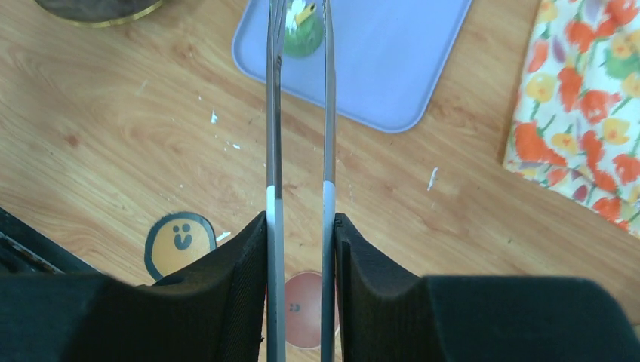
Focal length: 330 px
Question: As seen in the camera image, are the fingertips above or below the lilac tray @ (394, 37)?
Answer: Below.

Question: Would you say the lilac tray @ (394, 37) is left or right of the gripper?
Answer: Right.

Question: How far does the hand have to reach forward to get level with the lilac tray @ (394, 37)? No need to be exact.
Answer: 0.26 m.

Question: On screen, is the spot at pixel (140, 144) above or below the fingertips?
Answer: Above.

